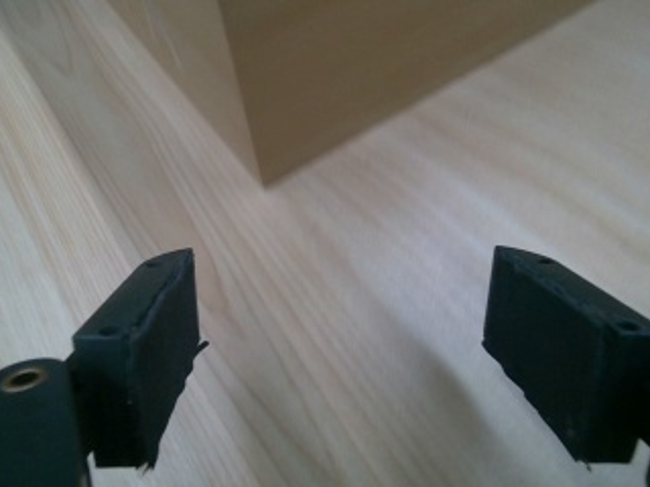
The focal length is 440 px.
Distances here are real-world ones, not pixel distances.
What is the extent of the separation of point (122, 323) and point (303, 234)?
0.081m

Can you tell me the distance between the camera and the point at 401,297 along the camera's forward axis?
12.8cm

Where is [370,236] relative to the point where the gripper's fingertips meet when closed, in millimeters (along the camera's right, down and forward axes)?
(11, -9, 27)

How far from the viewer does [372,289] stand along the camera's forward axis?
130mm

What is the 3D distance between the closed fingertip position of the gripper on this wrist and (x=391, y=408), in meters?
0.038

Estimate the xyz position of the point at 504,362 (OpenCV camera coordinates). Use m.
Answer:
(0.036, 0.024, 0.089)

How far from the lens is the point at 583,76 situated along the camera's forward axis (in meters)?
0.174

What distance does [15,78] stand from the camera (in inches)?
7.47

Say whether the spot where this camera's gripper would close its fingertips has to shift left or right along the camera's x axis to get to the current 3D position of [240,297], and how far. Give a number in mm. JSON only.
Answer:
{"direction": "left", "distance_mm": 28}

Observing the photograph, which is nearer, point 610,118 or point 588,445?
point 588,445

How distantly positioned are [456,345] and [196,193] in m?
0.096

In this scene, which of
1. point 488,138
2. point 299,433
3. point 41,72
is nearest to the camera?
point 299,433

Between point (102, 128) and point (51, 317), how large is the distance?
0.261 ft

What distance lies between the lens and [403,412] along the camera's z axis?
112 mm

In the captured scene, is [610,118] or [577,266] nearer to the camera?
[577,266]

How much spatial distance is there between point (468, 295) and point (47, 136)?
0.167m

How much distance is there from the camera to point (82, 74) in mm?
189

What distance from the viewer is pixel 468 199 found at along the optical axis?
14.6 centimetres

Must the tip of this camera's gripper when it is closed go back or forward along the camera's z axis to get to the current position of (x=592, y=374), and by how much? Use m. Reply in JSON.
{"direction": "back", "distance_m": 0.045}

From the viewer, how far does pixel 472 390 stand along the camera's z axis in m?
0.114

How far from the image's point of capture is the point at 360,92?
146 mm

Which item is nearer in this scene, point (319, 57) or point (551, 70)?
point (319, 57)

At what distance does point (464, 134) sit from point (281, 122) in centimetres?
6.9

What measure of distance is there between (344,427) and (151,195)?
3.91 inches

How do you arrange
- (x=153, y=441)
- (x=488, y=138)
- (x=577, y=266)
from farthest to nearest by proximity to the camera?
(x=488, y=138) → (x=577, y=266) → (x=153, y=441)

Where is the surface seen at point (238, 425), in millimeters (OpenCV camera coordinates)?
(-22, 46, 111)

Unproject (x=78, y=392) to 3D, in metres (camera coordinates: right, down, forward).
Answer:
(-0.035, 0.021, 0.061)
